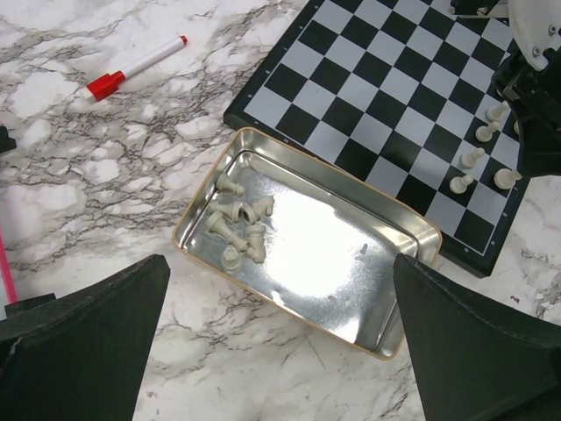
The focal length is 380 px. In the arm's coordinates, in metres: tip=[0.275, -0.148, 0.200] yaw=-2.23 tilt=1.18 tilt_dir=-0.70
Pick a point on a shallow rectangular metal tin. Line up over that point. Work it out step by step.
Shallow rectangular metal tin: pixel (342, 228)
Going straight down, the gripper lands at: (263, 300)
Offset right in the image ≈ 0.070 m
Offset up in the image ≈ 0.066 m
Image right, in the arm's axes = (cos(yaw), sin(yaw)) = (cos(-2.23), sin(-2.23)) = (-0.612, -0.790)
Image up, in the arm's axes = (-sin(yaw), cos(yaw)) = (0.790, -0.612)
Move = offset right × image right + offset up × image up = 0.070 × (-0.612, -0.790) + 0.066 × (0.790, -0.612) = (0.009, -0.096) m
Target = tip + move = (0.275, -0.148) + (0.009, -0.096) = (0.284, -0.244) m
Length of the move = √(0.009² + (-0.096)²) = 0.096 m
Already lined up (within 0.02 m)? 0.096 ≥ 0.02, so no
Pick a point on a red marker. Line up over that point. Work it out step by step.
Red marker: pixel (104, 85)
Going straight down, the gripper lands at: (263, 300)
Offset right in the image ≈ -0.149 m
Offset up in the image ≈ 0.188 m
Image right, in the arm's axes = (cos(yaw), sin(yaw)) = (cos(-2.23), sin(-2.23)) = (-0.612, -0.790)
Image up, in the arm's axes = (-sin(yaw), cos(yaw)) = (0.790, -0.612)
Move = offset right × image right + offset up × image up = -0.149 × (-0.612, -0.790) + 0.188 × (0.790, -0.612) = (0.240, 0.003) m
Target = tip + move = (0.275, -0.148) + (0.240, 0.003) = (0.515, -0.145) m
Length of the move = √(0.240² + 0.003²) = 0.240 m
Already lined up (within 0.02 m)? 0.240 ≥ 0.02, so no
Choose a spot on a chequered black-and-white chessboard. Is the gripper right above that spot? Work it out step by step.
Chequered black-and-white chessboard: pixel (367, 89)
Going straight down, the gripper lands at: (263, 300)
Offset right in the image ≈ 0.095 m
Offset up in the image ≈ 0.202 m
Image right, in the arm's axes = (cos(yaw), sin(yaw)) = (cos(-2.23), sin(-2.23)) = (-0.612, -0.790)
Image up, in the arm's axes = (-sin(yaw), cos(yaw)) = (0.790, -0.612)
Move = offset right × image right + offset up × image up = 0.095 × (-0.612, -0.790) + 0.202 × (0.790, -0.612) = (0.101, -0.199) m
Target = tip + move = (0.275, -0.148) + (0.101, -0.199) = (0.376, -0.347) m
Length of the move = √(0.101² + (-0.199)²) = 0.223 m
Lined up (within 0.02 m)? 0.223 ≥ 0.02, so no
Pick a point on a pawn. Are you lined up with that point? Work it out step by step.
Pawn: pixel (460, 181)
Going straight down, the gripper lands at: (263, 300)
Offset right in the image ≈ 0.179 m
Offset up in the image ≈ 0.108 m
Image right, in the arm's axes = (cos(yaw), sin(yaw)) = (cos(-2.23), sin(-2.23)) = (-0.612, -0.790)
Image up, in the arm's axes = (-sin(yaw), cos(yaw)) = (0.790, -0.612)
Move = offset right × image right + offset up × image up = 0.179 × (-0.612, -0.790) + 0.108 × (0.790, -0.612) = (-0.024, -0.208) m
Target = tip + move = (0.275, -0.148) + (-0.024, -0.208) = (0.251, -0.356) m
Length of the move = √((-0.024)² + (-0.208)²) = 0.209 m
Lined up (within 0.02 m)? 0.209 ≥ 0.02, so no
